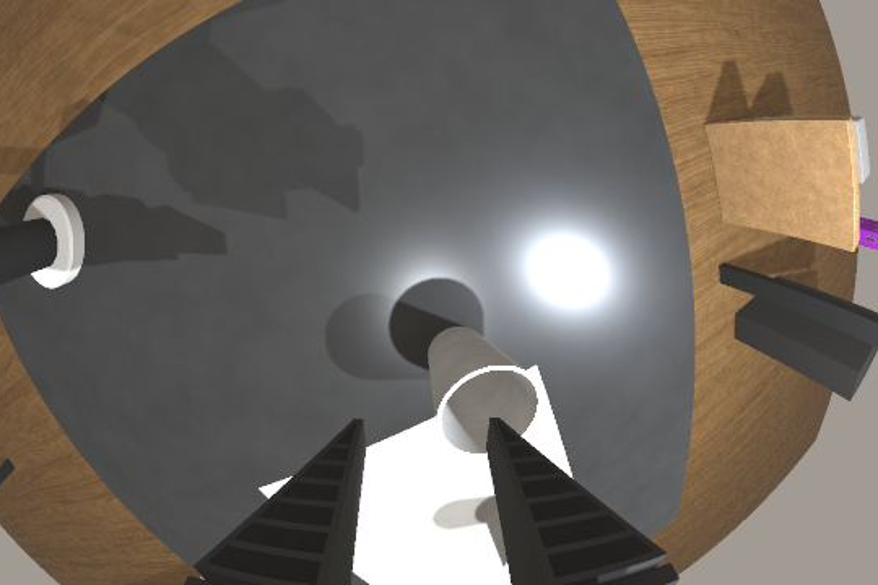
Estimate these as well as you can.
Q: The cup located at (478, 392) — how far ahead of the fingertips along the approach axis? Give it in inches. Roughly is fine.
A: 6 inches.
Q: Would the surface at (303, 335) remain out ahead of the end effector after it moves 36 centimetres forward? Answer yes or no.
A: No.
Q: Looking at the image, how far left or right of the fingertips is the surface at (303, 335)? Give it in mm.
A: 97 millimetres left.
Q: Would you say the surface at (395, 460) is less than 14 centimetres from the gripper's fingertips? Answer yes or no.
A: No.
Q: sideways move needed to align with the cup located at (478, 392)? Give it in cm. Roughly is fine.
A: 5 centimetres right.
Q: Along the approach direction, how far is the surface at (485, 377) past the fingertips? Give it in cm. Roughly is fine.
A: 16 centimetres.
